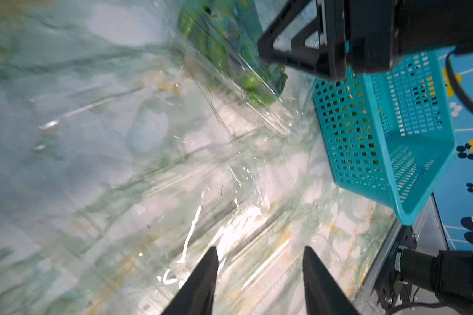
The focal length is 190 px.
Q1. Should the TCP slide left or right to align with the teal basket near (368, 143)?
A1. right

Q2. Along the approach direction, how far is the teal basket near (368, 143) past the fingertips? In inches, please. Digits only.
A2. 6.5

